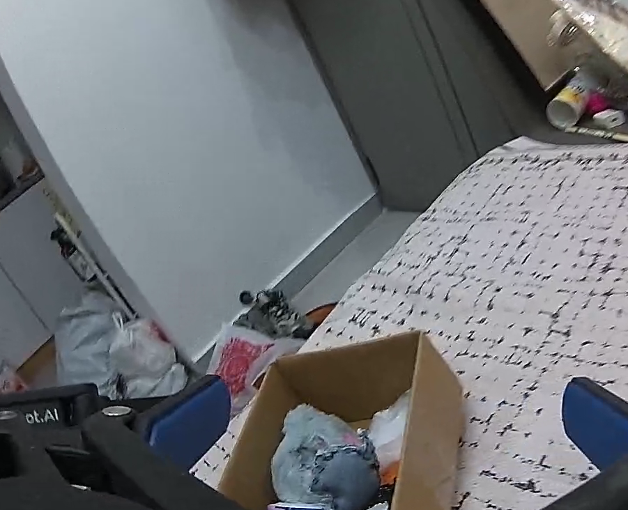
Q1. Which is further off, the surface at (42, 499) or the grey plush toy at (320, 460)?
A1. the grey plush toy at (320, 460)

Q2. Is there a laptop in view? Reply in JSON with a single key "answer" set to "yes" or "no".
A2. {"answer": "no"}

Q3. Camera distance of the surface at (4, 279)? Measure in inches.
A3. 88 inches

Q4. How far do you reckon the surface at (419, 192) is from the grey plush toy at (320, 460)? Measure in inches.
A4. 61 inches

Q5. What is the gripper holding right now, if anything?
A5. Nothing; its jaws are open.

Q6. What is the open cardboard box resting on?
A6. The box is on a white cloth with a pattern of dark marks.

